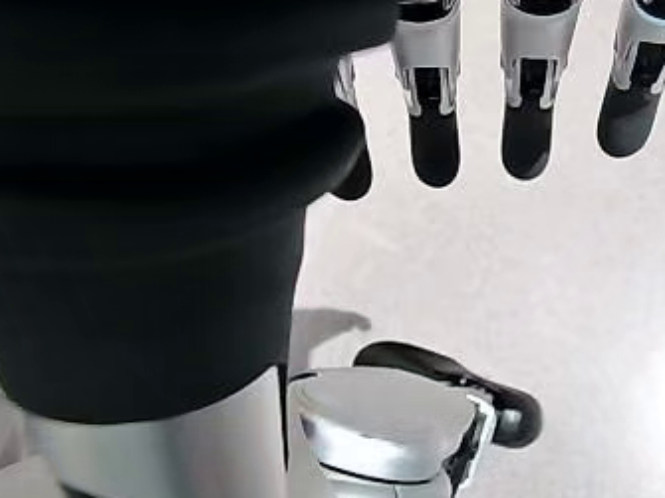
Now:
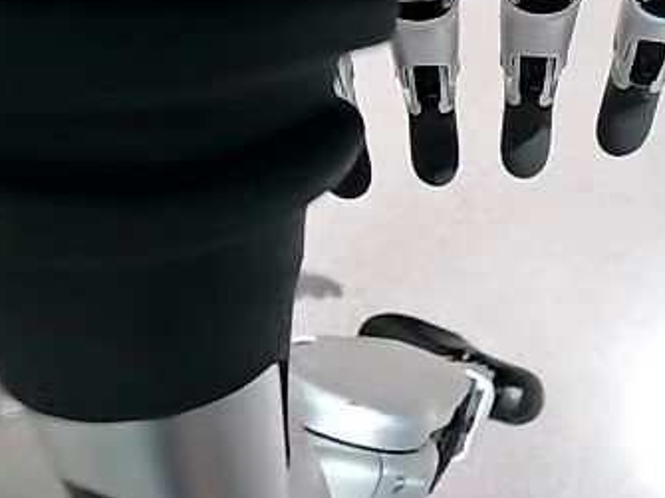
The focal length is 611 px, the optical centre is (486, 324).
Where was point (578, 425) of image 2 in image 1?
[581, 439]
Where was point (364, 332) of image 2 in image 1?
[359, 362]
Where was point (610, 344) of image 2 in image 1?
[607, 353]
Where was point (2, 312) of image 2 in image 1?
on the gripper
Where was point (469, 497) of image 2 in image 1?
out of view
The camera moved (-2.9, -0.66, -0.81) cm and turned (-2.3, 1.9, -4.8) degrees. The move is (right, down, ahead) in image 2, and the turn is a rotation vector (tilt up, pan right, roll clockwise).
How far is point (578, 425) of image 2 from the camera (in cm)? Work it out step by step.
Same point in image 1: (581, 439)
Lens distortion: small
Corrected for the turn = (581, 439) rotated by (2.3, -1.9, 4.8) degrees = (551, 420)
Shift in x = 551 - 578 = -27 px
Pixels from centre = 551 - 486 = 65 px
Depth = (focal length · move right - pixels from centre · move ahead) / shift = (611 · (-2.9) - 65 · (-0.81)) / (-27) = (-1771.9 - (-52.65)) / (-27) = -1719.25 / (-27) = 63.7 cm
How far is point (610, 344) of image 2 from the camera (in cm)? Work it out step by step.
Same point in image 1: (607, 353)
Lens distortion: small
Corrected for the turn = (607, 353) rotated by (2.3, -1.9, 4.8) degrees = (584, 337)
Shift in x = 584 - 610 = -26 px
Pixels from centre = 584 - 486 = 98 px
Depth = (focal length · move right - pixels from centre · move ahead) / shift = (611 · (-2.9) - 98 · (-0.81)) / (-26) = (-1771.9 - (-79.38)) / (-26) = -1692.52 / (-26) = 65.1 cm
